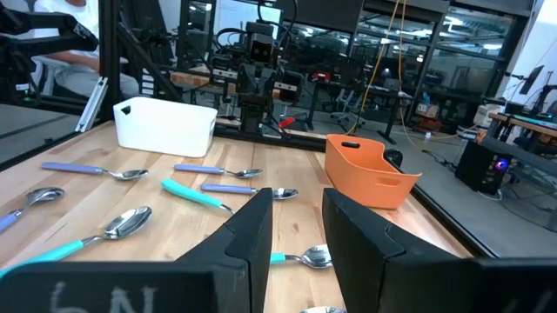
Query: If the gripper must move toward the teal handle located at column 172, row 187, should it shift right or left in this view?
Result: Left.
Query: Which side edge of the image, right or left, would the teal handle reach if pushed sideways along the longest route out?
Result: Right.
